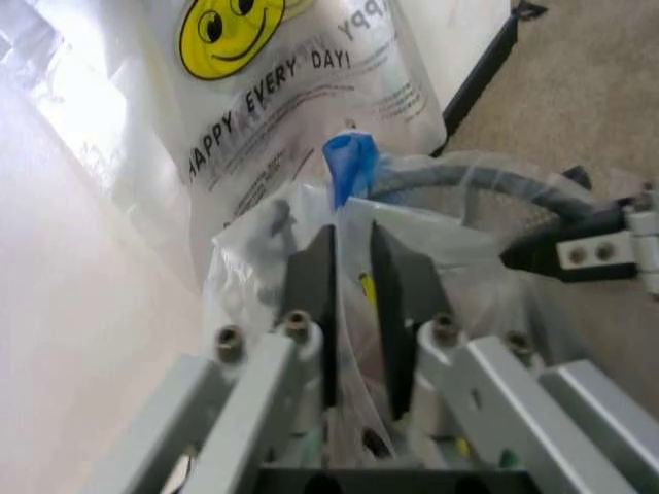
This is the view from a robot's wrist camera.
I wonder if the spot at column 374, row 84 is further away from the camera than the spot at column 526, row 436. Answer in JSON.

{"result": true}

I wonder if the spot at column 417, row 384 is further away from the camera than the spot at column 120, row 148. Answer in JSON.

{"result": false}

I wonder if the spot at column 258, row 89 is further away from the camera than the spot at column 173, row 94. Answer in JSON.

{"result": true}

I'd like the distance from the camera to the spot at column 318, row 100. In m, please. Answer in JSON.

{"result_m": 0.361}

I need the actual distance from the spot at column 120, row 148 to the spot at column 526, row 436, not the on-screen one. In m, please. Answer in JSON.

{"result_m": 0.316}

